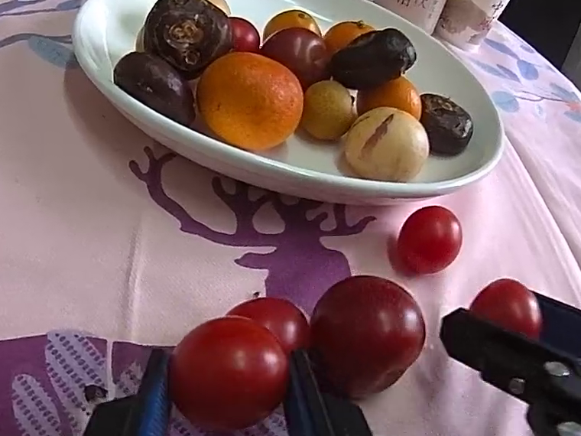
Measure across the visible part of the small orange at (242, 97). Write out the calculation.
Actual span ≈ 4.7 cm
Edge pixels: (198, 83), (301, 117)
Span in pixels = √((301 − 198)² + (117 − 83)²) = 108 px
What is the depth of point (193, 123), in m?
0.207
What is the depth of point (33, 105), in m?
0.220
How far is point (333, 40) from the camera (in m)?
0.261
